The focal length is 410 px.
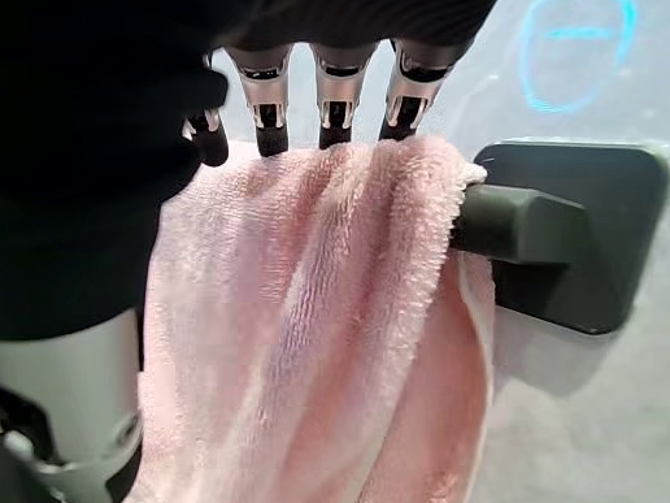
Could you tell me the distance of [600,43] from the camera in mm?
162

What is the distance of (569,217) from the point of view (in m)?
0.142

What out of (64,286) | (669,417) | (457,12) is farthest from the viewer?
(669,417)

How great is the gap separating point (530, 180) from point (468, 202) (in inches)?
2.21

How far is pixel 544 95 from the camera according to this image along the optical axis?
0.173 metres

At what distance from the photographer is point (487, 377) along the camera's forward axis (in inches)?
6.00

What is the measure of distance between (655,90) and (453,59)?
0.259 feet

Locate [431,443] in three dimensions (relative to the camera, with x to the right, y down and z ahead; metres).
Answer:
(0.035, 0.069, 0.151)

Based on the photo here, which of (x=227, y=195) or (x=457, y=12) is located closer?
(x=457, y=12)

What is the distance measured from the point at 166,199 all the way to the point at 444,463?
0.457 feet

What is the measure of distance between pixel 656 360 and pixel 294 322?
12.1cm

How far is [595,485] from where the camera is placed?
0.496 feet

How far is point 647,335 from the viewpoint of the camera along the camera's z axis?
0.146 m

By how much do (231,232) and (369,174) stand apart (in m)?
0.075

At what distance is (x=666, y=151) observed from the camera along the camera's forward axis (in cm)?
14.6

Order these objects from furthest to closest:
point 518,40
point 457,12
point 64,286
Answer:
1. point 518,40
2. point 457,12
3. point 64,286

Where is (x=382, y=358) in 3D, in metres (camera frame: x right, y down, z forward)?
(0.015, 0.034, 0.132)

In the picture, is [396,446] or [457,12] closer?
[457,12]

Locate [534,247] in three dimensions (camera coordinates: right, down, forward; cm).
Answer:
(5.8, -0.1, 12.8)

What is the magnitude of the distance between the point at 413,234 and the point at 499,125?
0.088 metres

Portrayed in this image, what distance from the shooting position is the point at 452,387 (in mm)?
151

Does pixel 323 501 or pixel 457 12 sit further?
pixel 323 501

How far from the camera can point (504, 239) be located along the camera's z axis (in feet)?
0.399
